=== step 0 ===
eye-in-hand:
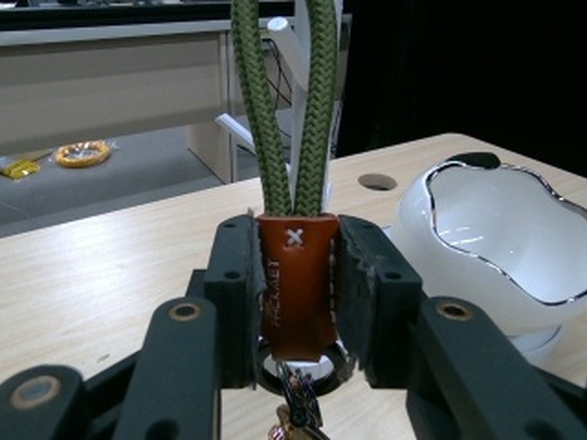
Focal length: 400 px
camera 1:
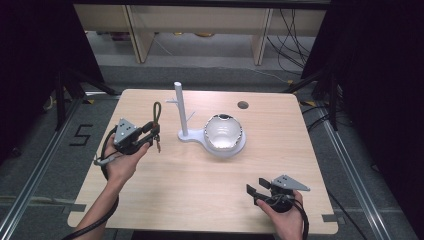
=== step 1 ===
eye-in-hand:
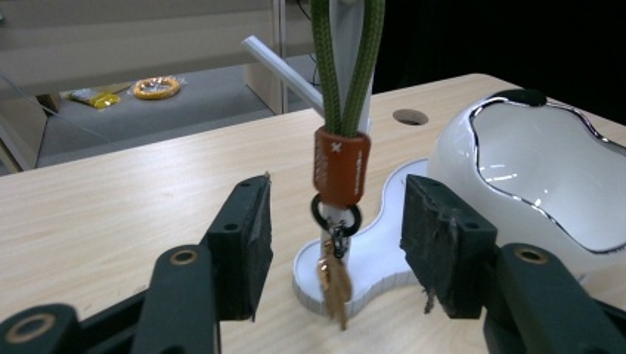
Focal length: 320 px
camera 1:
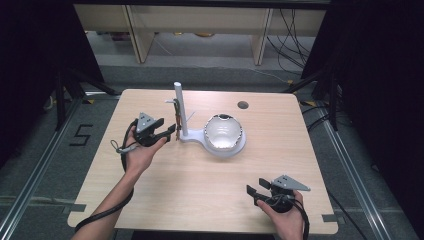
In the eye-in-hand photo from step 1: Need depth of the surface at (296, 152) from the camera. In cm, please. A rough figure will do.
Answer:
37
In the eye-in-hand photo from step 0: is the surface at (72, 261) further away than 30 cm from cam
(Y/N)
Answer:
Y
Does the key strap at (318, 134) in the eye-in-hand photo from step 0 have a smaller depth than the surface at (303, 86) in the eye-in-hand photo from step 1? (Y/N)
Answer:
Y
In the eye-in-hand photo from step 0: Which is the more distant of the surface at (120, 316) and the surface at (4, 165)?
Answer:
surface at (4, 165)
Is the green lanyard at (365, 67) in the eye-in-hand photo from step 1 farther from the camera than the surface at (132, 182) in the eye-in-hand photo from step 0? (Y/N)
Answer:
N
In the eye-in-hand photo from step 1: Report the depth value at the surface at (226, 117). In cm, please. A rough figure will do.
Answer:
175
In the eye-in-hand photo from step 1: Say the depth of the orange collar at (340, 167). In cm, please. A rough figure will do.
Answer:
13
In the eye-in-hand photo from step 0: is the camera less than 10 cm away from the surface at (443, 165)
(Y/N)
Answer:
N
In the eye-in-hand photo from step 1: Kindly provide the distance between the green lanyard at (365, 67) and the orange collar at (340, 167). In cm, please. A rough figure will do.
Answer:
4
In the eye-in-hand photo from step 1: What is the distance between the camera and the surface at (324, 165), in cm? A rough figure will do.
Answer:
13
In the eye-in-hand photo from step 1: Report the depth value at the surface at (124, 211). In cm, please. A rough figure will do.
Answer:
29
